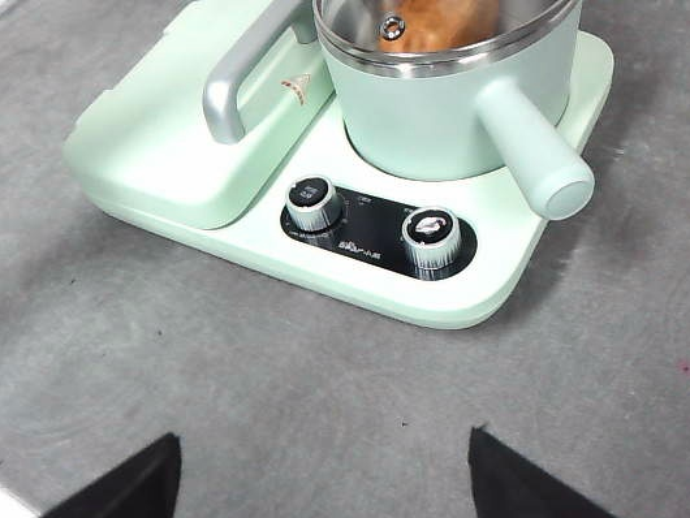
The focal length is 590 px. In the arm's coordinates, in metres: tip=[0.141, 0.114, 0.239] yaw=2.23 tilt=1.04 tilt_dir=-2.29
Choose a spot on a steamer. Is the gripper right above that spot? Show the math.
Steamer: at (455, 117)
Going straight down, the gripper lands: below the image
Offset right in the image ≈ 0.044 m
Offset up in the image ≈ 0.235 m
Image right, in the arm's axes = (cos(yaw), sin(yaw)) = (cos(2.23), sin(2.23)) = (-0.612, 0.790)
Image up, in the arm's axes = (-sin(yaw), cos(yaw)) = (-0.790, -0.612)
Move = offset right · image right + offset up · image up = 0.044 · (-0.612, 0.790) + 0.235 · (-0.790, -0.612) = (-0.213, -0.109) m
Target = tip + move = (0.141, 0.114) + (-0.213, -0.109) = (-0.072, 0.005) m
Distance to move = √((-0.213)² + (-0.109)²) = 0.239 m
Lined up (within 0.02 m)? 0.239 ≥ 0.02, so no
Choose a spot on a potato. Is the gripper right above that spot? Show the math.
Potato: at (436, 20)
Going straight down, the gripper lands: below the image
Offset right in the image ≈ 0.044 m
Offset up in the image ≈ 0.287 m
Image right, in the arm's axes = (cos(yaw), sin(yaw)) = (cos(2.23), sin(2.23)) = (-0.612, 0.790)
Image up, in the arm's axes = (-sin(yaw), cos(yaw)) = (-0.790, -0.612)
Move = offset right · image right + offset up · image up = 0.044 · (-0.612, 0.790) + 0.287 · (-0.790, -0.612) = (-0.254, -0.141) m
Target = tip + move = (0.141, 0.114) + (-0.254, -0.141) = (-0.113, -0.027) m
Distance to move = √((-0.254)² + (-0.141)²) = 0.291 m
Lined up (within 0.02 m)? 0.291 ≥ 0.02, so no
